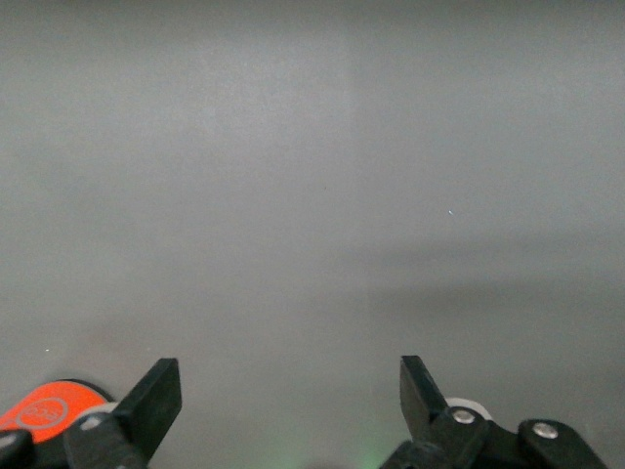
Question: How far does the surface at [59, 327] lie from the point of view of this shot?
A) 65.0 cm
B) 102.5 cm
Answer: A)

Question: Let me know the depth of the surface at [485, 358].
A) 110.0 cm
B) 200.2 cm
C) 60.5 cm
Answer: C)

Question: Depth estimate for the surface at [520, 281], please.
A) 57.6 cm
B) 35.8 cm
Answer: A)

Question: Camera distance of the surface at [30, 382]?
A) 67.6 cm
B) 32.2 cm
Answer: A)

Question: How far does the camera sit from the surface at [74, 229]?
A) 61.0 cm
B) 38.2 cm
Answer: A)

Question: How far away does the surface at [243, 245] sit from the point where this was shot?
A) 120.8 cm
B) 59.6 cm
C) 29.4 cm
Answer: B)

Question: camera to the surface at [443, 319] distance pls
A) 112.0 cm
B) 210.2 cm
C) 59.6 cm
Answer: C)

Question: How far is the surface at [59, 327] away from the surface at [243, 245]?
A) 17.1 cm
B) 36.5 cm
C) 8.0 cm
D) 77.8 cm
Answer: B)

